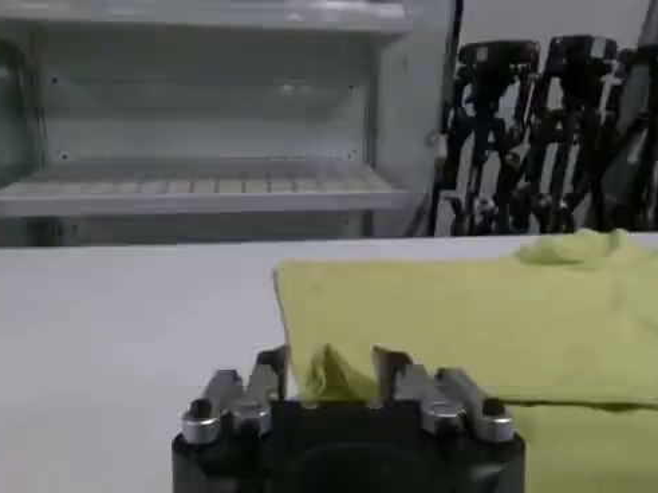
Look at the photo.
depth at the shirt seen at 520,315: 14.7 inches
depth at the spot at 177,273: 16.5 inches
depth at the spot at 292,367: 11.6 inches
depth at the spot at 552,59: 43.5 inches
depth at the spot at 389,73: 44.5 inches
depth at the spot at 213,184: 39.2 inches
